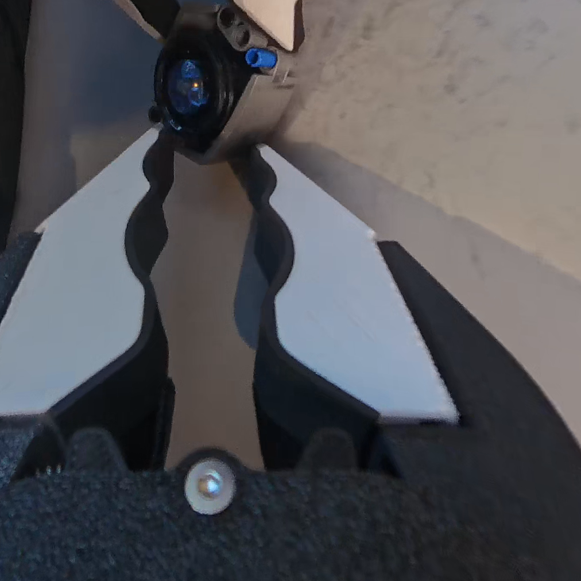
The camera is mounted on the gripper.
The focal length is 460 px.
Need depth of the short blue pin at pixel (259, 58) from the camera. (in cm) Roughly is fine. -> ~12 centimetres
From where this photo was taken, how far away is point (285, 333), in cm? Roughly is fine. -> ~8 centimetres
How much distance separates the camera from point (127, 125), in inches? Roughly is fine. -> ~7 inches
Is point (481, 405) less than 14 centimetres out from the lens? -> yes
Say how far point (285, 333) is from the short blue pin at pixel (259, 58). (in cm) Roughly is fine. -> ~8 centimetres
